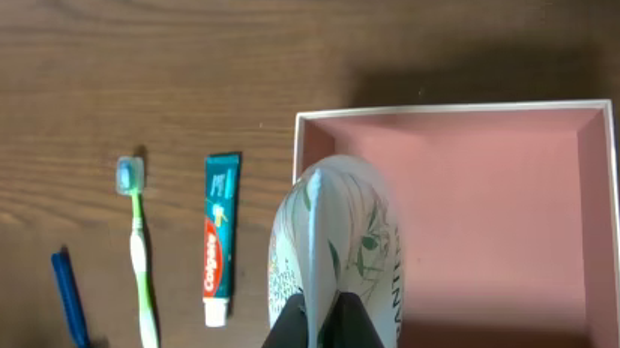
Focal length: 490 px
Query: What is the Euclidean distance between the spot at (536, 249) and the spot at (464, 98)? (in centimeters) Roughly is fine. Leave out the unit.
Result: 13
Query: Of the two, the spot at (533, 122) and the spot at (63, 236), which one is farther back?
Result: spot at (63, 236)
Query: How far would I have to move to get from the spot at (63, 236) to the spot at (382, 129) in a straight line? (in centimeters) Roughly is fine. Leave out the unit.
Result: 34
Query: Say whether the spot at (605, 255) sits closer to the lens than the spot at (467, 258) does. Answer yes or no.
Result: Yes
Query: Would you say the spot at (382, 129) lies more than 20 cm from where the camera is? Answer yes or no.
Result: Yes
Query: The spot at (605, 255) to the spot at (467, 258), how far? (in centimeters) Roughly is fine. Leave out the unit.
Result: 10
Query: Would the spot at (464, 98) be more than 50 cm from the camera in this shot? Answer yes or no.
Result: No
